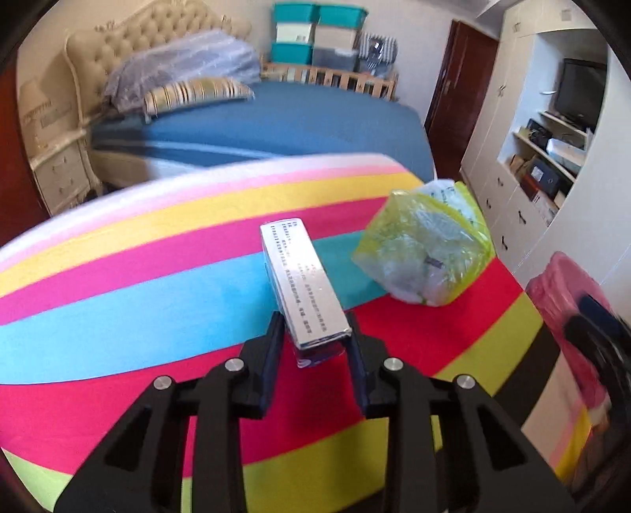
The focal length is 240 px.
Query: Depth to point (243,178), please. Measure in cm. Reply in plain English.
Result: Point (243,178) appears at a camera distance of 25.3 centimetres.
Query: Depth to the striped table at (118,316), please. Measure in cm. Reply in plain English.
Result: The striped table at (118,316) appears at a camera distance of 12.7 centimetres.
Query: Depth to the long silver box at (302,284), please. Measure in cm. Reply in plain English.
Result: The long silver box at (302,284) appears at a camera distance of 11.1 centimetres.
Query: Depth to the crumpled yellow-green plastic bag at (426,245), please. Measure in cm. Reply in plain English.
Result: The crumpled yellow-green plastic bag at (426,245) appears at a camera distance of 14.4 centimetres.
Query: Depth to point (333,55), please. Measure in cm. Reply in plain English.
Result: Point (333,55) appears at a camera distance of 215.0 centimetres.
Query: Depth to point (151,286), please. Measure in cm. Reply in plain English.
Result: Point (151,286) appears at a camera distance of 14.8 centimetres.
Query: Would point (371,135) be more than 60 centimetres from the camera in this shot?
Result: Yep
